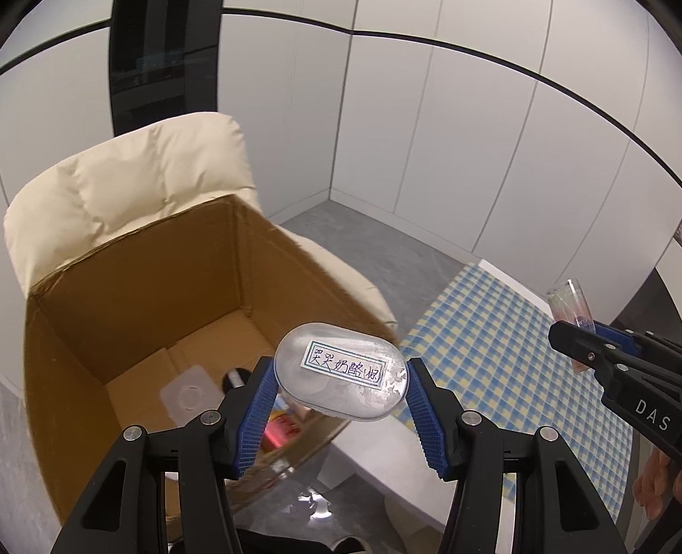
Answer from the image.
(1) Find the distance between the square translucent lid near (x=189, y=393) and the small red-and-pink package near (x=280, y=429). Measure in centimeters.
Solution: 13.2
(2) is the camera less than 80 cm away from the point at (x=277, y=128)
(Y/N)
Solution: N
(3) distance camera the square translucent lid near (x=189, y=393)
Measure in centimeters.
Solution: 29.9
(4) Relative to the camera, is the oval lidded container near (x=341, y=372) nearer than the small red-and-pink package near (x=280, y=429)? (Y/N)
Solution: Y
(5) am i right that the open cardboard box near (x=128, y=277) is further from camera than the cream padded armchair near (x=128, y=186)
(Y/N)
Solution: N
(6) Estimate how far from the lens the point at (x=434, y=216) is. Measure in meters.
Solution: 1.344
